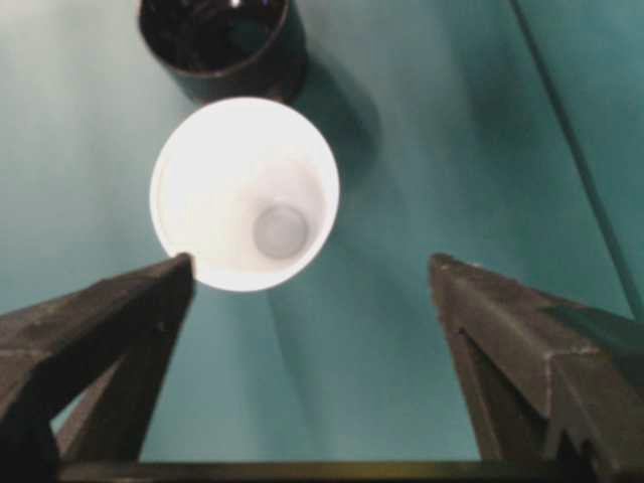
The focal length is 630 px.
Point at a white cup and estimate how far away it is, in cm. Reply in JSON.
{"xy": [244, 194], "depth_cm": 31.3}
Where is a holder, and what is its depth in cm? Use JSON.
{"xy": [223, 45], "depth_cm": 33.7}
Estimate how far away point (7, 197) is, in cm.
35.0
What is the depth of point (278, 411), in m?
0.31
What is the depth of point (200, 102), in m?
0.32
